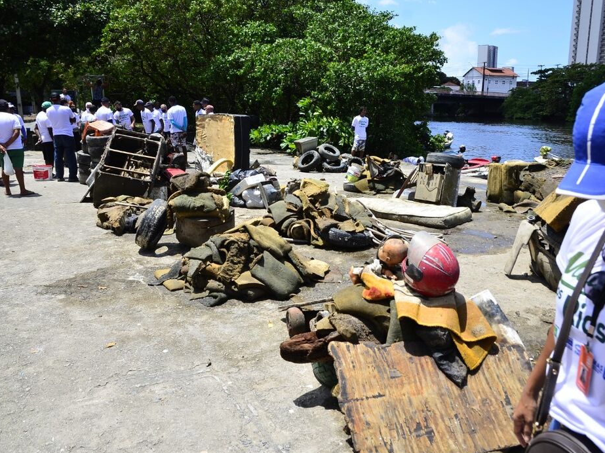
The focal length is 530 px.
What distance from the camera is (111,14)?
71.2 ft

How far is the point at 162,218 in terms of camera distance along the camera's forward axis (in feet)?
23.4

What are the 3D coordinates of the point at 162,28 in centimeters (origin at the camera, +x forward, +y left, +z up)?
(2228, 579, 824)

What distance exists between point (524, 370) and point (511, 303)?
229cm

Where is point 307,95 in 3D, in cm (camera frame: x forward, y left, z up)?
(2155, -19, 535)

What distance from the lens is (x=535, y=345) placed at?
454 centimetres

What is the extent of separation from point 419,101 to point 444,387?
69.0ft

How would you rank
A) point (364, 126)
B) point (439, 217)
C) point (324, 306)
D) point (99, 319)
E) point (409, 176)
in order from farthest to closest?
point (364, 126) → point (409, 176) → point (439, 217) → point (99, 319) → point (324, 306)

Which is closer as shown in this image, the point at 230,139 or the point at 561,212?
the point at 561,212

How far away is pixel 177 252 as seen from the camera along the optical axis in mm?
7227

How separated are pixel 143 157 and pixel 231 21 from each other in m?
14.4

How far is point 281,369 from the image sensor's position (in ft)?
13.7

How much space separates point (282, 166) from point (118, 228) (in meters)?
8.51

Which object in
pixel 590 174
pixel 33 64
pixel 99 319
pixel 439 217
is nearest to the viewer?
pixel 590 174

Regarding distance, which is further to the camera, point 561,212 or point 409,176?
point 409,176

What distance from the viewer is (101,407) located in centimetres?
367

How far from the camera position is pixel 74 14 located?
21.3 meters

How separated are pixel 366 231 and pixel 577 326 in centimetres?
612

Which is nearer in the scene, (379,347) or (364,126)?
(379,347)

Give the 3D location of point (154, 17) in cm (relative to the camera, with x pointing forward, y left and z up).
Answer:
(2187, 603, 854)

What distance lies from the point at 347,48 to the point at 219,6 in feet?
18.7

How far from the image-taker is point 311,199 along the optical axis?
27.1 feet

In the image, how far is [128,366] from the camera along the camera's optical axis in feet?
13.8
